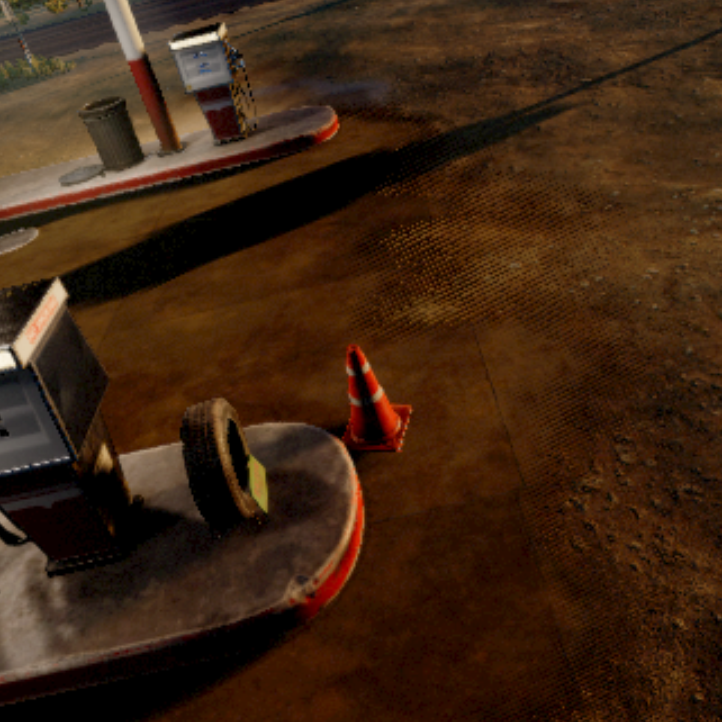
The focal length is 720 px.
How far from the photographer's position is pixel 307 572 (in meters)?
3.91

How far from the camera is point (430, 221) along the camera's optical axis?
23.7ft

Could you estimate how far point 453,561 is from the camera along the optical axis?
3974 mm

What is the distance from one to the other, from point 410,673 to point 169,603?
51.1 inches

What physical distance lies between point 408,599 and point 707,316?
2.92 meters

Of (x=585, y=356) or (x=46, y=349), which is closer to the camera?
(x=46, y=349)

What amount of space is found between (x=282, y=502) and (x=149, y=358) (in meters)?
2.56

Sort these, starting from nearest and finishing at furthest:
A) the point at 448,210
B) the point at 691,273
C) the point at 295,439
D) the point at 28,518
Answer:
1. the point at 28,518
2. the point at 295,439
3. the point at 691,273
4. the point at 448,210

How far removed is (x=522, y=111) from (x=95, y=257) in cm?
557

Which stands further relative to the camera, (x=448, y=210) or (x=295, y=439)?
(x=448, y=210)

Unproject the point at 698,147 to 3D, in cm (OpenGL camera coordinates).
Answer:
(351, 222, -705)

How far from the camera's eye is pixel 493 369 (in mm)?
5105

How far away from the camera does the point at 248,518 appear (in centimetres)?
408

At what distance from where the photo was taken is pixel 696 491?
3.94 meters

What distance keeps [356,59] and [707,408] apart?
1032cm

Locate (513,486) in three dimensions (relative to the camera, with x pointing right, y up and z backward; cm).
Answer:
(90, -71, -427)

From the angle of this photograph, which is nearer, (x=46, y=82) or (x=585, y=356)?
(x=585, y=356)

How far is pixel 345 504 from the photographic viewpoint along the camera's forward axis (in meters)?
4.20

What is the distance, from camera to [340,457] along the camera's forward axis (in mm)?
4503

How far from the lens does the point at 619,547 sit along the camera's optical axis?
12.5ft

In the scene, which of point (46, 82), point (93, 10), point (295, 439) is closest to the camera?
point (295, 439)

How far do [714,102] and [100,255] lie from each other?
7.29 metres

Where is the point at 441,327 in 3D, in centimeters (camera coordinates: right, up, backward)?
(65, 29, -569)
